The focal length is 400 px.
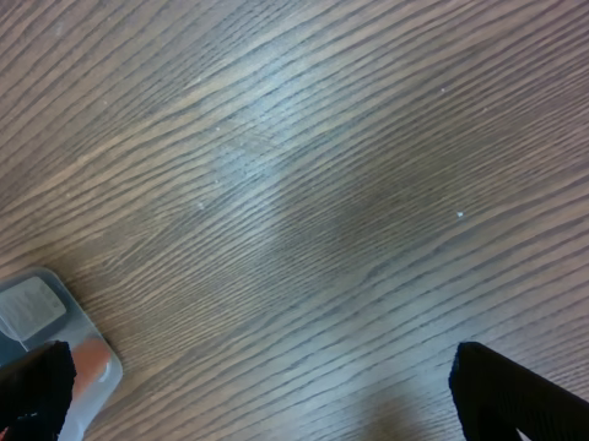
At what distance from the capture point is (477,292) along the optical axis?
0.274 meters

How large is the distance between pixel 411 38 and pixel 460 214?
113 mm

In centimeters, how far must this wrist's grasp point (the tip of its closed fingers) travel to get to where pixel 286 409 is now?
23.8

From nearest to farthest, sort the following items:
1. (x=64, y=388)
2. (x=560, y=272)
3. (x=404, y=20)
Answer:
(x=64, y=388)
(x=404, y=20)
(x=560, y=272)

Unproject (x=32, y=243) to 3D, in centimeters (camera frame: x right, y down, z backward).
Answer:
(-20.3, 1.8, -29.0)

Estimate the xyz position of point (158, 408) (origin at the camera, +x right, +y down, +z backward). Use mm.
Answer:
(-110, 153, -314)

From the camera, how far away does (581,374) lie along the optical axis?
0.925 feet

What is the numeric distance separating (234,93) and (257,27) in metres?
0.042

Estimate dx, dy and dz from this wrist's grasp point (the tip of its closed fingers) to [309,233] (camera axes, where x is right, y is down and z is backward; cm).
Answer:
(1.9, -2.6, -17.9)

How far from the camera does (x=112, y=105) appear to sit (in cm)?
26.3

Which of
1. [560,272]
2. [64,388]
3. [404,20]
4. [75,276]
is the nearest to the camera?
[64,388]

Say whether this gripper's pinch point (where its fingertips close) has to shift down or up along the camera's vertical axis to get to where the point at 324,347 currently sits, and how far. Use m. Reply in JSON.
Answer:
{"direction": "down", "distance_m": 0.058}

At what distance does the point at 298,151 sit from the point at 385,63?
2.93 inches

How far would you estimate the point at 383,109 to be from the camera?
253 mm

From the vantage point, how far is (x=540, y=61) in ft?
0.792

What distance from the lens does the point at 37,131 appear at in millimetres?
270

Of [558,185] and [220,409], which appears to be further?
[220,409]

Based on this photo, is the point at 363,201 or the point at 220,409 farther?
the point at 220,409

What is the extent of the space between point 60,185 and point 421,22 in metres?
0.266

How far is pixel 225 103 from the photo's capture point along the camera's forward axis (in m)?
0.258

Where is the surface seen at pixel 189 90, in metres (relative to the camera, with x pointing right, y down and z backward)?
(-0.069, -0.086, -0.257)

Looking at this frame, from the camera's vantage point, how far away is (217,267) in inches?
11.16

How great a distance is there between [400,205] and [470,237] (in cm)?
4.9

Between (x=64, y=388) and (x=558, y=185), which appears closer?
(x=64, y=388)

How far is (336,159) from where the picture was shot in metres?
0.261

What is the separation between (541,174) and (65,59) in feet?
1.042

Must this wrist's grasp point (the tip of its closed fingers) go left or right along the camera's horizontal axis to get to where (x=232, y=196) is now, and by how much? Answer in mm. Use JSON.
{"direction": "left", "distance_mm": 33}
